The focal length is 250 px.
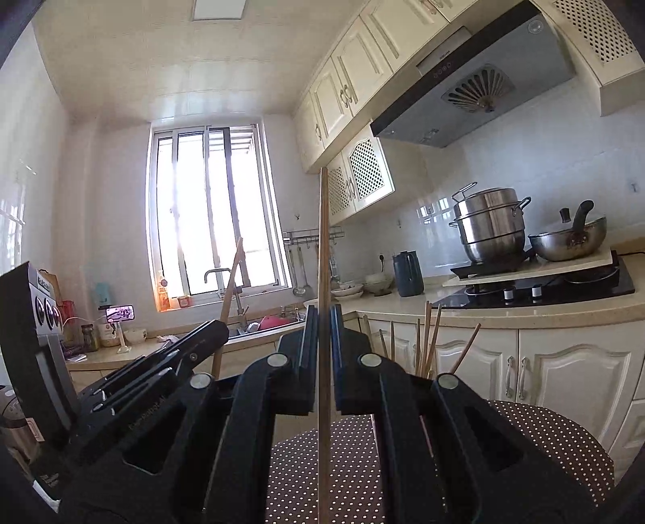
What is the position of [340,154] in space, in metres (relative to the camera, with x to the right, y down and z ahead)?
(0.120, -0.638, 1.593)

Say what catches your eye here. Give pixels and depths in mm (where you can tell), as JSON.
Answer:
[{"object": "darker brown chopstick", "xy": [323, 242], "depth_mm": 153}, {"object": "dotted tabletop", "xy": [544, 435]}]

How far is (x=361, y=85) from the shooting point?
107.6 centimetres

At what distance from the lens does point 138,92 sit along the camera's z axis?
1.057 meters

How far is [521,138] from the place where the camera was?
77.1 centimetres

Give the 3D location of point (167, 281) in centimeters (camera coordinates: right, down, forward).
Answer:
(-100.0, 20.5, 136.2)

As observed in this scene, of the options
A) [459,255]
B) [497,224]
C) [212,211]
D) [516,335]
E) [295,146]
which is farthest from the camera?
[295,146]

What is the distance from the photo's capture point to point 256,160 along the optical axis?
1842mm

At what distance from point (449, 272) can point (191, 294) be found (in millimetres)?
1640

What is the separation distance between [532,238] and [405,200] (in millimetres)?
918

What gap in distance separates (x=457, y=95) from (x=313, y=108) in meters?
1.112

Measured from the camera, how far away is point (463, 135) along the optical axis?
3.470ft

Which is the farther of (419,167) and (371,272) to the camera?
(371,272)

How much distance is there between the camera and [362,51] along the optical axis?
99.4 cm

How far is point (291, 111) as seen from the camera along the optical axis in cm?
189.0

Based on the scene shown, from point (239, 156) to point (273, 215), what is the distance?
58.8 centimetres

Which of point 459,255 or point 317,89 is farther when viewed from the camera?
point 317,89

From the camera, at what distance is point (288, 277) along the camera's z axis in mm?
1683
